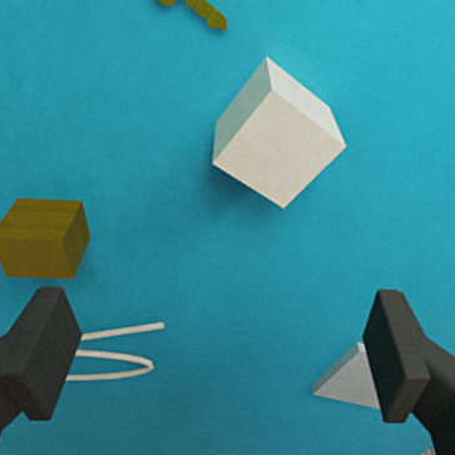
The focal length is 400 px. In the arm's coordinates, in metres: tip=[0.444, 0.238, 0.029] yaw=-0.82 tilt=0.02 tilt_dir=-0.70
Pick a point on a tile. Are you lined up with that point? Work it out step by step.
Tile: at (349, 379)
Spot straight below the gripper: (227, 158)
Offset right in the picture ≈ 0.117 m
Offset up in the picture ≈ -0.278 m
Picture right, in the arm's axes = (cos(yaw), sin(yaw)) = (cos(-0.82), sin(-0.82)) = (0.682, -0.731)
Picture up, in the arm's axes = (-sin(yaw), cos(yaw)) = (0.731, 0.682)
Move = offset right · picture right + offset up · picture up = 0.117 · (0.682, -0.731) + (-0.278) · (0.731, 0.682) = (-0.123, -0.275) m
New position = tip + move = (0.444, 0.238) + (-0.123, -0.275) = (0.321, -0.037) m
Distance to move = √((-0.123)² + (-0.275)²) = 0.301 m
Lined up (within 0.02 m)? 0.301 ≥ 0.02, so no
